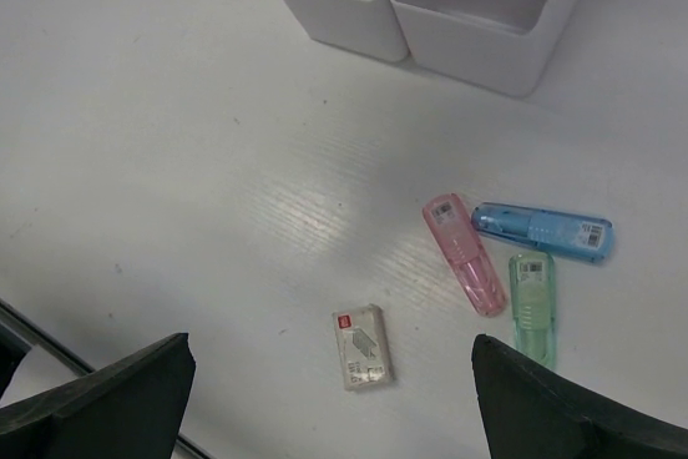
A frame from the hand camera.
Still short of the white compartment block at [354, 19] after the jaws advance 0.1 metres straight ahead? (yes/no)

Yes

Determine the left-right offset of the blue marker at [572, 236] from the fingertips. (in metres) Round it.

Right: 0.14 metres

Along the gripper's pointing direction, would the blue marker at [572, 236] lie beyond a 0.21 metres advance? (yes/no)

No

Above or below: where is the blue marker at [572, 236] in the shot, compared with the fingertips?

Above

